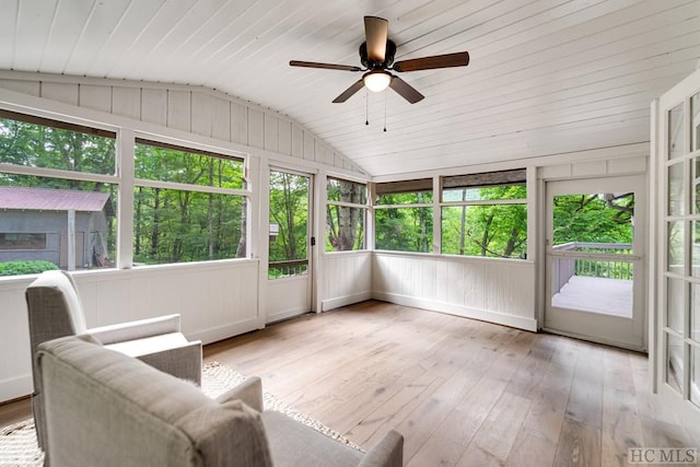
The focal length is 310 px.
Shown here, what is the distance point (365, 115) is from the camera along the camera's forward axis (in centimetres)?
367

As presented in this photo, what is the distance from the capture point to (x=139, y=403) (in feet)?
1.66

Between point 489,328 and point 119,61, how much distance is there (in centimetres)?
460

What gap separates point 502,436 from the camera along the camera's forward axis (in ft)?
6.38

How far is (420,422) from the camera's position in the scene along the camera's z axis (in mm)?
2084

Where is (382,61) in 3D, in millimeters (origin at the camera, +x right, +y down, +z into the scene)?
(227, -1206, 2211)

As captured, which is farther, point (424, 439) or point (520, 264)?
point (520, 264)

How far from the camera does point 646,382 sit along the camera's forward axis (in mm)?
2633

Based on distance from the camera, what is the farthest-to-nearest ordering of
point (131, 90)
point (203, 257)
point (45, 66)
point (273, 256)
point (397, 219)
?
point (397, 219)
point (273, 256)
point (203, 257)
point (131, 90)
point (45, 66)

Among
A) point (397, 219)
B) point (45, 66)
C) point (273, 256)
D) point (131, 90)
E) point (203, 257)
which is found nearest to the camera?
point (45, 66)

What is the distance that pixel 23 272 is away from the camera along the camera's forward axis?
93.7 inches

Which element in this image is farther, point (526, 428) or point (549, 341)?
point (549, 341)

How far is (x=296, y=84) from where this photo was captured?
3.18m

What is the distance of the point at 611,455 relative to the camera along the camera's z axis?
5.90 feet

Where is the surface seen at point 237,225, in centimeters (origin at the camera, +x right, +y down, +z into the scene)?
(-132, -9, 371)

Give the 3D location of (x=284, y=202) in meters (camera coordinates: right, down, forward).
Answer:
(-0.88, -0.41, 4.25)

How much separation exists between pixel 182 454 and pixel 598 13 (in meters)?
2.95

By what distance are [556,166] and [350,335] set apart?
316cm

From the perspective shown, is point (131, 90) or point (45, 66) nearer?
point (45, 66)

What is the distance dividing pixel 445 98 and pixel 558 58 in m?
0.98

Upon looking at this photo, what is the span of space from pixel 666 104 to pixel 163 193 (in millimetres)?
4111

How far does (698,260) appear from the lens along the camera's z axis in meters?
1.86

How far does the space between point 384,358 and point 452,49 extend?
276 centimetres
